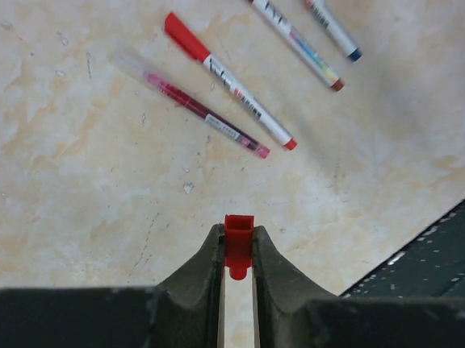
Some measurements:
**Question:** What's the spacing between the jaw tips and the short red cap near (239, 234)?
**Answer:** 1.5 cm

